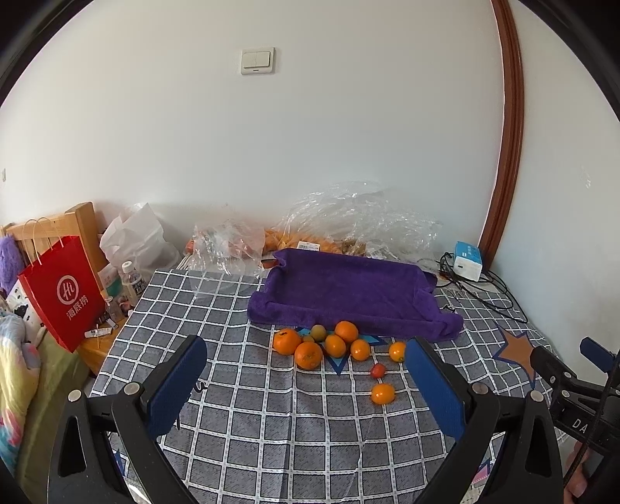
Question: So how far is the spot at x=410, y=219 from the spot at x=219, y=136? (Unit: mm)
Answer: 562 mm

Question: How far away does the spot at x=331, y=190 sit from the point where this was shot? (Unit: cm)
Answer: 62.0 cm

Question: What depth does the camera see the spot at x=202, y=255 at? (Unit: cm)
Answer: 49.2 cm

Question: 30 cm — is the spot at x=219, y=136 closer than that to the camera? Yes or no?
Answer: No

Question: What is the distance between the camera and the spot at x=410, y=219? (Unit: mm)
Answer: 577 mm

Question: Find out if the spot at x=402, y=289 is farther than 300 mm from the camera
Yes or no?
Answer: Yes

